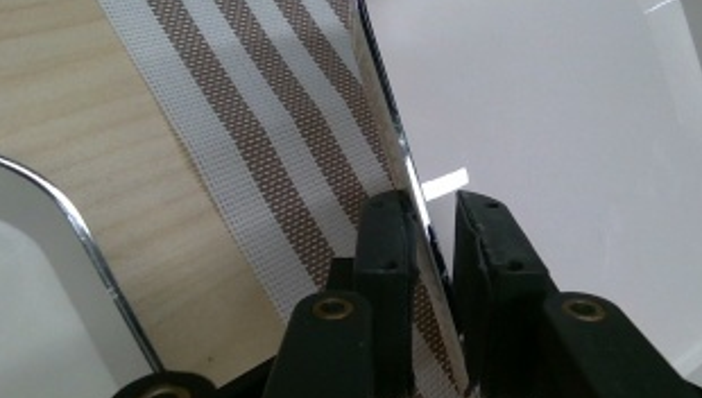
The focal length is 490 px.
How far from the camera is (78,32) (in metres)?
0.161

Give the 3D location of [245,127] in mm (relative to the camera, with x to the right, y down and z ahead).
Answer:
(-34, -24, 167)

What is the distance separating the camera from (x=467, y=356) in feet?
0.274

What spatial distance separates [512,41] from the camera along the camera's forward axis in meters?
0.158

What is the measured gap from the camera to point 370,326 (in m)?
0.066

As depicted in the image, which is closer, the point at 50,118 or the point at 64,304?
the point at 64,304

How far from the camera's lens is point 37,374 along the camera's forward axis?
0.117 metres

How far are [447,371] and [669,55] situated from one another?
14.2 cm

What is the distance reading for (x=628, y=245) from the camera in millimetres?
156

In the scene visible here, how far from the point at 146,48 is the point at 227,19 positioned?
3.2 cm

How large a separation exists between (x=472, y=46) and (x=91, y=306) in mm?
126

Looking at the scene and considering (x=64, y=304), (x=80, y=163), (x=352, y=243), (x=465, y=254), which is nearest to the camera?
(x=465, y=254)

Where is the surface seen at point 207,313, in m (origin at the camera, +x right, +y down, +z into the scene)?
(-0.040, 0.032, 0.139)

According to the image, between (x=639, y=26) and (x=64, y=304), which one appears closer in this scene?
(x=64, y=304)

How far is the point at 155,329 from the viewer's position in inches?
5.25

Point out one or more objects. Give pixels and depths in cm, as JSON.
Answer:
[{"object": "tray", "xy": [569, 130], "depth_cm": 15.8}]

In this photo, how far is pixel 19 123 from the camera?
14.3 centimetres

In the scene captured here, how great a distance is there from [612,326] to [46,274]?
124 mm
